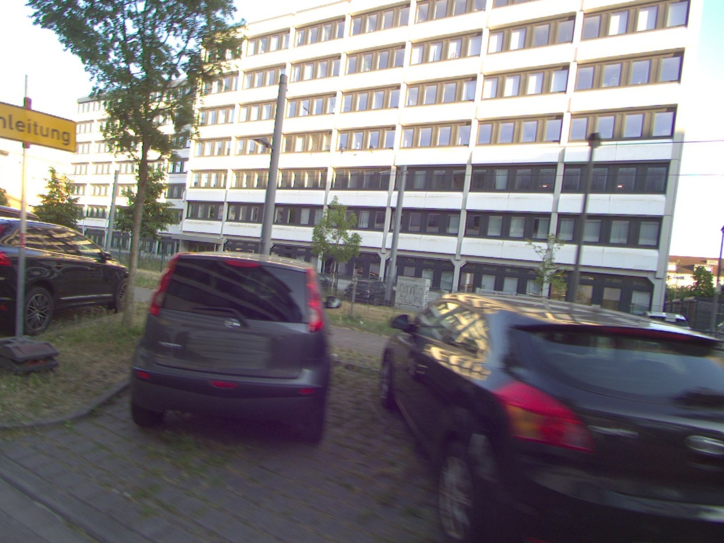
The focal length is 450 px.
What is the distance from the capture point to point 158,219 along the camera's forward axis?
36290 millimetres

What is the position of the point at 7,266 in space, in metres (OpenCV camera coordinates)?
(-4.77, -0.06, 5.79)

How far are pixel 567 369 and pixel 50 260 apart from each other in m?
7.39

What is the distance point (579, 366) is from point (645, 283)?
98.1 feet

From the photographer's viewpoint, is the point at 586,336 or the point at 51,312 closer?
the point at 586,336

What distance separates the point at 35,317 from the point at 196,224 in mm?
41569

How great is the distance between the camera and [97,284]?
319 inches

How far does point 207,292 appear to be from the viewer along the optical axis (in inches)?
146

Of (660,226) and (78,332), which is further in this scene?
(660,226)

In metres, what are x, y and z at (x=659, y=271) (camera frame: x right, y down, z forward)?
(17.33, 0.00, 26.92)

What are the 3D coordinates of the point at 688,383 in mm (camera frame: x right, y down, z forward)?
(1587, 529, 2240)

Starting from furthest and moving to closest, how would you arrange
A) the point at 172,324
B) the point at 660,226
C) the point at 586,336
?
1. the point at 660,226
2. the point at 172,324
3. the point at 586,336

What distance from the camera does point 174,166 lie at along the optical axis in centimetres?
679

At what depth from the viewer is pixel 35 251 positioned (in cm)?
648

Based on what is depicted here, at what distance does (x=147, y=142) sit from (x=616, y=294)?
94.7ft

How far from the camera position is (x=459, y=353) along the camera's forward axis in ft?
10.0

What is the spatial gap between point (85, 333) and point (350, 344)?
446 cm

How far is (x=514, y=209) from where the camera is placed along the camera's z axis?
101ft

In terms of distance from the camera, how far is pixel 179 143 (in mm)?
6245

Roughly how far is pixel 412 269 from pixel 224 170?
2121 centimetres

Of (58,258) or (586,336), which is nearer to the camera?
(586,336)

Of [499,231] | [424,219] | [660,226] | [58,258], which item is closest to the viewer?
[58,258]

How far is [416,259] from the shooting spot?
1357 inches
